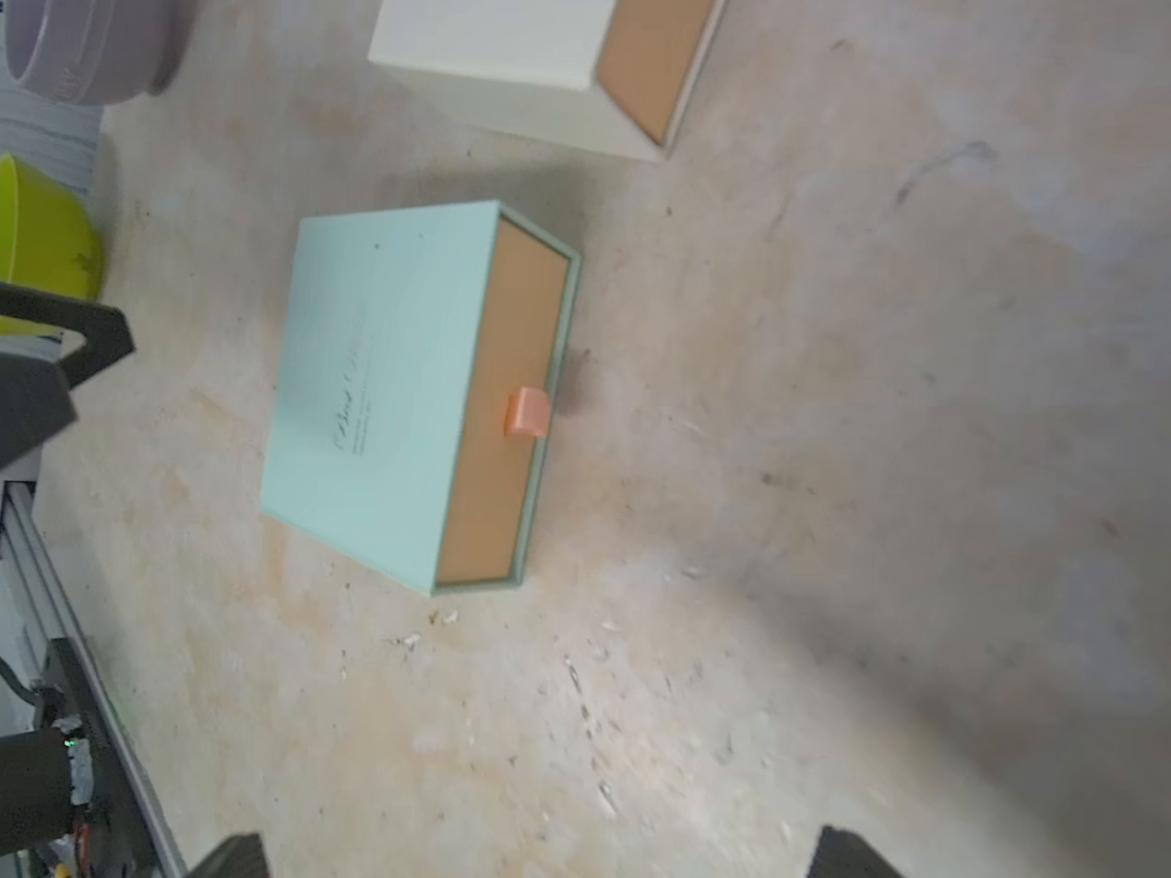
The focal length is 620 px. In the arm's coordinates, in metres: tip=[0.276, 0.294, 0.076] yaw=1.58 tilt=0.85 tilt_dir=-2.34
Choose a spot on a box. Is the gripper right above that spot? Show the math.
Box: at (550, 9)
Spot straight below the gripper: (721, 748)
Gap right in the image ≈ -0.022 m
Gap up in the image ≈ 0.157 m
Image right, in the arm's axes = (cos(yaw), sin(yaw)) = (cos(1.58), sin(1.58)) = (-0.009, 1.000)
Image up, in the arm's axes = (-sin(yaw), cos(yaw)) = (-1.000, -0.009)
Move = gap right * image right + gap up * image up = -0.022 * (-0.009, 1.000) + 0.157 * (-1.000, -0.009) = (-0.157, -0.023) m
Target = tip + move = (0.276, 0.294) + (-0.157, -0.023) = (0.119, 0.271) m
Length of the move = sqrt((-0.157)^2 + (-0.023)^2) = 0.159 m
Lined up (within 0.02 m)? 0.159 >= 0.02, so no
